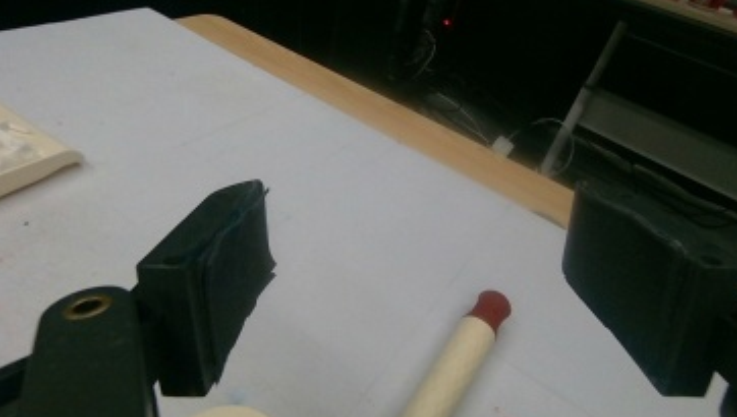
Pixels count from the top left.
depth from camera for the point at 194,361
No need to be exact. Estimated at 7cm.
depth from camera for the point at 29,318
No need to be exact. Estimated at 24cm.
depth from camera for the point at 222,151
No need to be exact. Estimated at 37cm.
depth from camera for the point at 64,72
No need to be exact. Estimated at 42cm.
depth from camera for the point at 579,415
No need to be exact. Estimated at 25cm.
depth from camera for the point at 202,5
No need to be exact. Estimated at 137cm.
